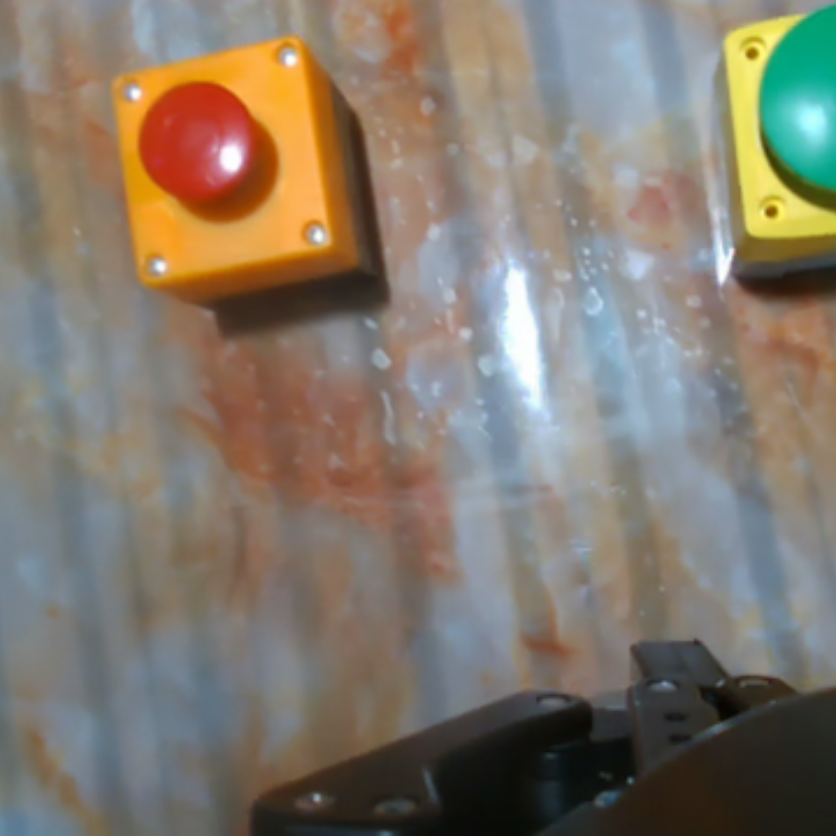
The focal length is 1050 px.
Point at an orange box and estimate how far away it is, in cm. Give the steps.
Pixel: (277, 233)
Endpoints: (223, 53), (264, 287)
Size in the image = √((264 − 223)² + (287 − 53)²) = 238 px
Real size ≈ 8.3 cm
Depth = focal length × real size / size in the image = 1050 × 8.3 / 238 = 36.6 cm
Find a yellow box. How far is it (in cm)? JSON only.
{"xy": [797, 231], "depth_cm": 34.1}
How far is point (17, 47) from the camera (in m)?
0.46
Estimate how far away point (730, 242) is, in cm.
40.8
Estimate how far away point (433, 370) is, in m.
0.42
